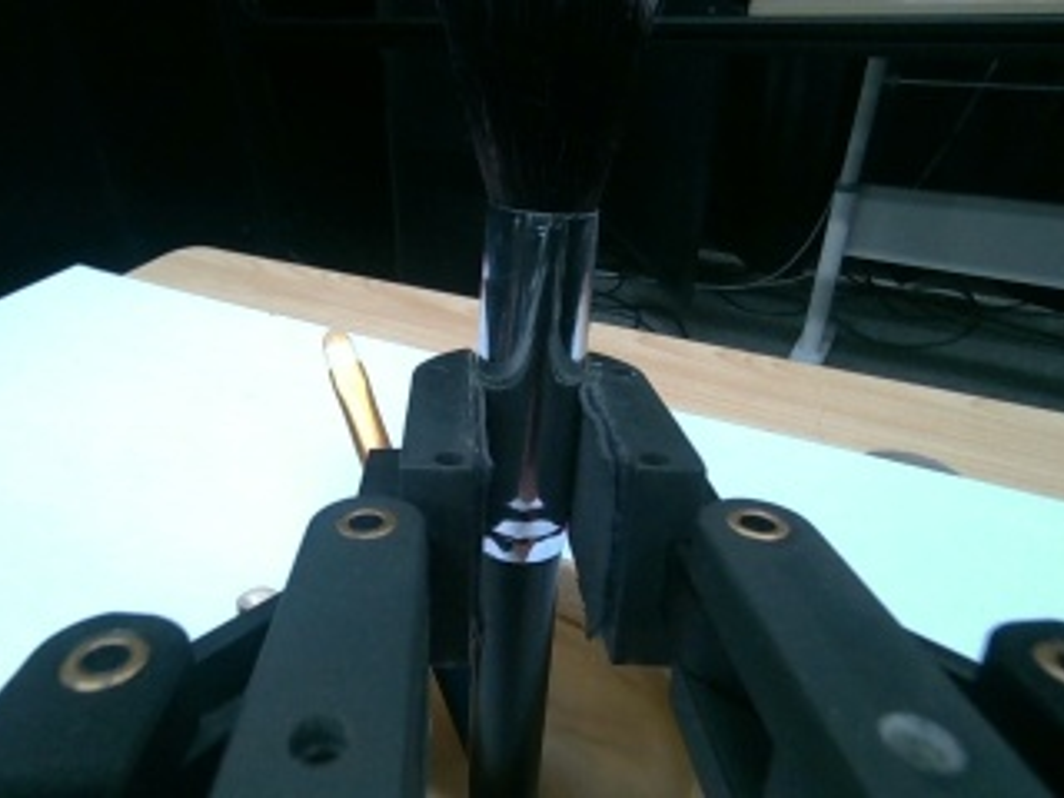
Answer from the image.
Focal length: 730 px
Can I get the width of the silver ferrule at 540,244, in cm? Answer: 1.2 centimeters
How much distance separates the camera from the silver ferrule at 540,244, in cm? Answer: 8.6 centimeters
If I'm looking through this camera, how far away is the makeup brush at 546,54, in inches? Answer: 2.9 inches
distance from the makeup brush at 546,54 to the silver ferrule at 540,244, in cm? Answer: 2.1 centimeters
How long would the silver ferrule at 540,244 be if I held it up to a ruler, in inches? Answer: 1.8 inches
